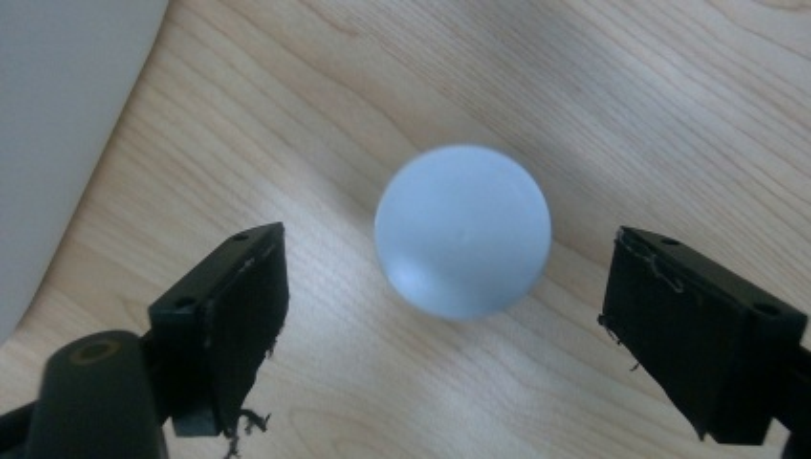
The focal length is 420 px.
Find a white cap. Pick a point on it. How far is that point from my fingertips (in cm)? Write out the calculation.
Where the fingertips would meet: at (437, 253), depth: about 11.2 cm
White cap: at (463, 224), depth: about 9.4 cm
Ahead = object depth - fingertip depth = 9.4 - 11.2 = -1.8 cm
Right of the fingertips: about 0.5 cm
Down from the fingertips: about -0.8 cm
Distance = sqrt(ahead^2 + right^2 + down^2) = sqrt((-1.8)^2 + 0.5^2 + (-0.8)^2) = 2.0 cm
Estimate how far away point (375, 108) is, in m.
0.14
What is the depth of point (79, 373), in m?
0.06
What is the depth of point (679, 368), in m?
0.07
